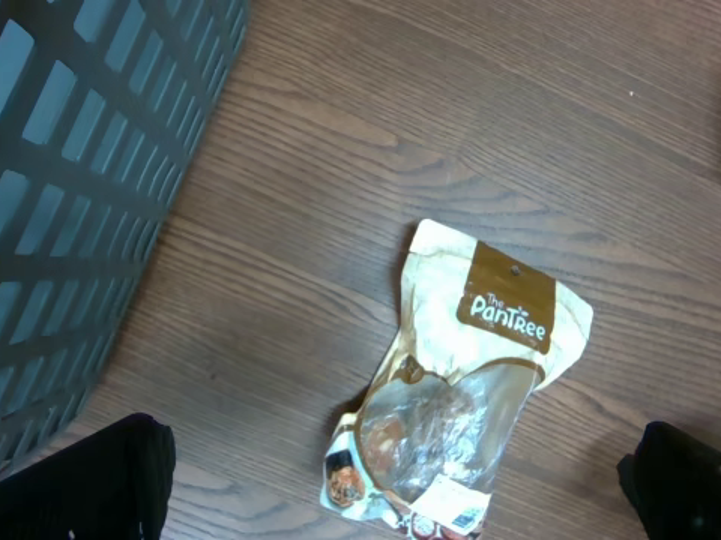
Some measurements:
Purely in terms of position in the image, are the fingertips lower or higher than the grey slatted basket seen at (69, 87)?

Lower

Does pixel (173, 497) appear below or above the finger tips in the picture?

Below

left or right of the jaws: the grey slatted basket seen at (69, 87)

Left

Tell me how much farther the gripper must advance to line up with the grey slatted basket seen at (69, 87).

100 millimeters

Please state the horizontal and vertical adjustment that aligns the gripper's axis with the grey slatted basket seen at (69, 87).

Left: 109 millimeters and up: 57 millimeters

